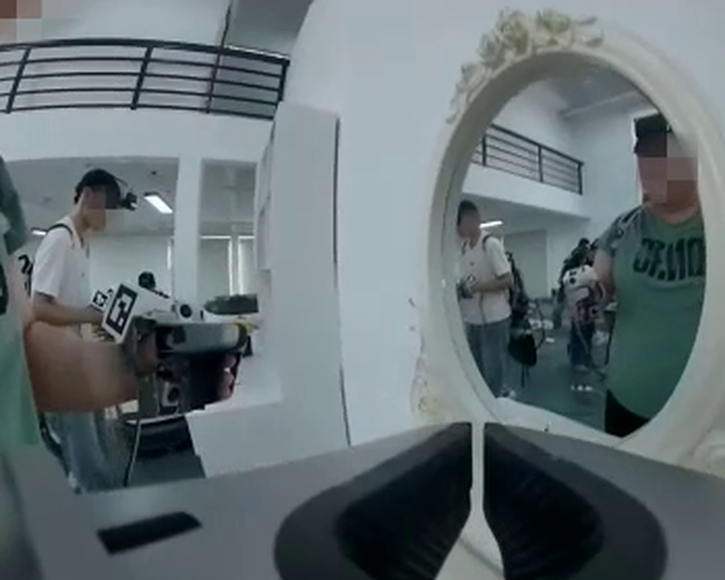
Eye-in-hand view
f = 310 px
Quick one: depth of the spot at column 363, row 417 in mm? 1034 mm
Not the pixel distance, the real one: how far is the spot at column 359, row 311 from the spot at column 280, row 197 in mm? 518 mm
So which is further, the spot at column 436, row 208 or the spot at column 218, row 73? the spot at column 218, row 73
is the spot at column 593, row 3 more distant from the lens than the spot at column 359, row 311 no
Tell me if the spot at column 723, row 456 is beyond 81 mm from the camera. yes
Tell me the distance between the camera and the spot at column 280, row 197. (Unit: mm) 1157 mm
Between the spot at column 218, row 73 and the spot at column 593, row 3, what's the distance in mm? 3701 mm
